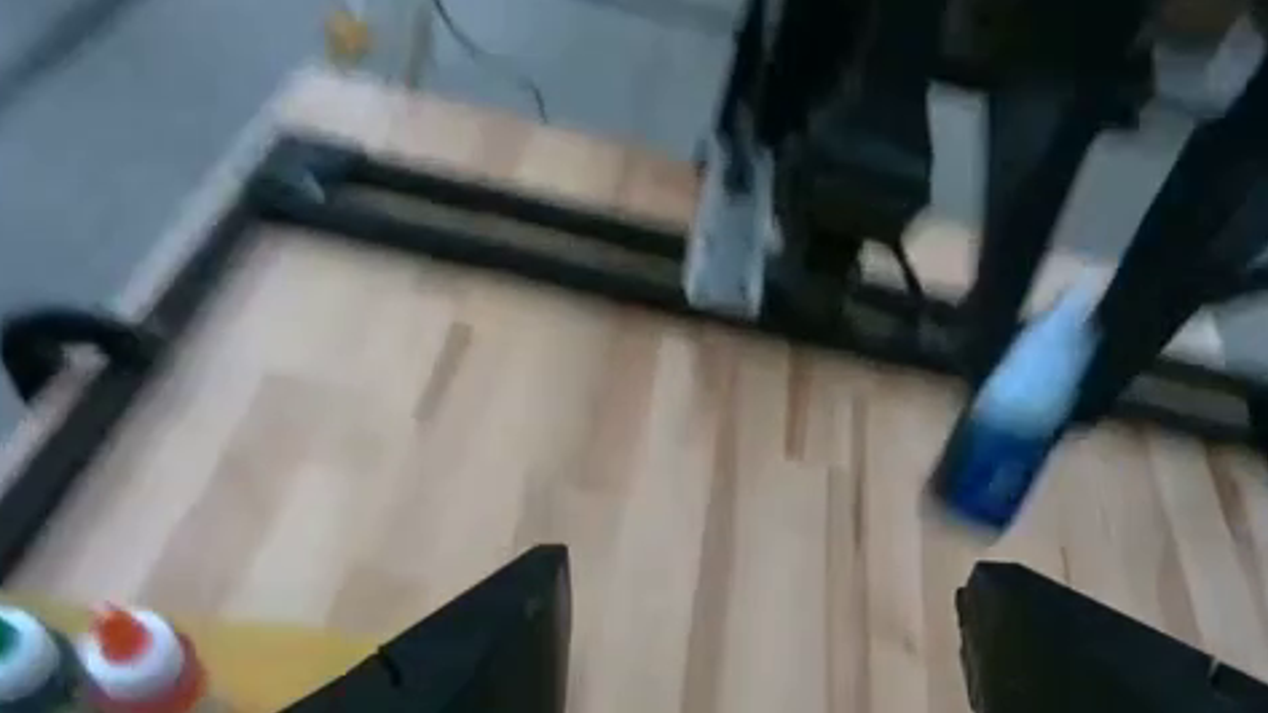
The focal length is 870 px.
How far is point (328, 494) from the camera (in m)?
0.46
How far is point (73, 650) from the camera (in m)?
0.32
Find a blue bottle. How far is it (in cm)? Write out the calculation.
Location: (1006, 430)
Endpoints: (986, 383), (1063, 426)
Span in pixels = √((1063 − 986)² + (426 − 383)²) = 88 px
Physical span ≈ 1.6 cm
Distance = focal length × physical span ÷ span in pixels = 870 × 1.6 ÷ 88 = 15.8 cm
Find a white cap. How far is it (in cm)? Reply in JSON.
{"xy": [138, 679], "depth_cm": 29.7}
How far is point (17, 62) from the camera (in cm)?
186.5
